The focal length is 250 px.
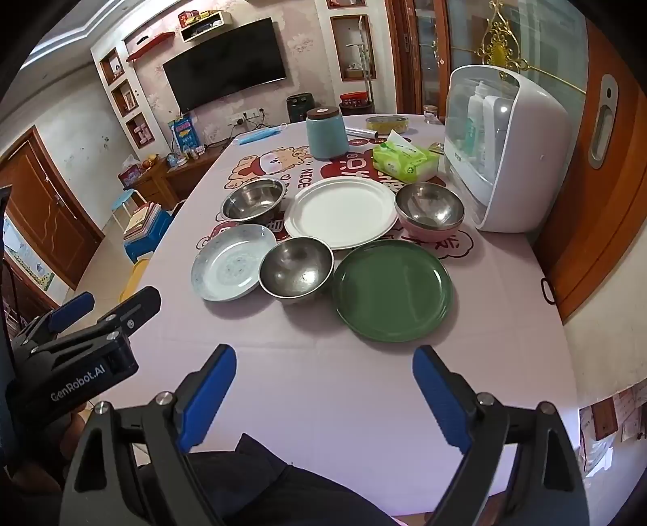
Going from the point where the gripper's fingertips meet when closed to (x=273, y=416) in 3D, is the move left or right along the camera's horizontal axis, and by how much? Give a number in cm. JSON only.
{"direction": "left", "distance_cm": 6.8}

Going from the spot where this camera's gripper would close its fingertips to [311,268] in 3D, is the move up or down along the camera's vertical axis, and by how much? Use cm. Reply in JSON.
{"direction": "up", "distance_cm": 5.3}

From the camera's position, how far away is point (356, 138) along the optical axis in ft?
2.311

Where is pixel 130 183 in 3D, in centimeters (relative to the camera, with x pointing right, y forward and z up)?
(-200.5, 181.6, 98.4)

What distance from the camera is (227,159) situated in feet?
2.616

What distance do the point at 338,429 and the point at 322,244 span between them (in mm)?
258

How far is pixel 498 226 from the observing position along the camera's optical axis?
36.1 centimetres

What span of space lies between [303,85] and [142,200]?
193.9 cm

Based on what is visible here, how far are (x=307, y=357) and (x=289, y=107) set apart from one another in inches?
80.28

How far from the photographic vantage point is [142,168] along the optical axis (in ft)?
6.229

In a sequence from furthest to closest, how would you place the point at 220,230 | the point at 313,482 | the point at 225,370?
the point at 220,230
the point at 313,482
the point at 225,370

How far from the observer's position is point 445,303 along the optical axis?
0.316 metres

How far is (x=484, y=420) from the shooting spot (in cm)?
6.1

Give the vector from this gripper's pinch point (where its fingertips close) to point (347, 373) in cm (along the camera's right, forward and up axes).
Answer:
(2.9, 17.4, -8.6)

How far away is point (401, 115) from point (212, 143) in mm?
2095

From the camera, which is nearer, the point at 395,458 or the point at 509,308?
the point at 395,458

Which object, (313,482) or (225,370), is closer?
(225,370)

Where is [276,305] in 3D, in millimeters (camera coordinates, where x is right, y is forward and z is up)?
(-77, 386, -42)

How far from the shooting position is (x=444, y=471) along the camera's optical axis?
203mm

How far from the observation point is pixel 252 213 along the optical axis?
536 mm

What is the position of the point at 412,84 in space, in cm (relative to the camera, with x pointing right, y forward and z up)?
(56.8, 116.0, 125.3)

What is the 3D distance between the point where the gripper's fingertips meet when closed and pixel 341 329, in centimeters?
21.7

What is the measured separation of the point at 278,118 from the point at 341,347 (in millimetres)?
2285

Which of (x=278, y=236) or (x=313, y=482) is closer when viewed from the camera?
(x=313, y=482)

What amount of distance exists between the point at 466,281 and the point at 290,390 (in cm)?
31.2

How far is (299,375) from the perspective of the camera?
31.2 centimetres

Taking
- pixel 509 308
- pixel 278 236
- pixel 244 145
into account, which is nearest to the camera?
pixel 509 308
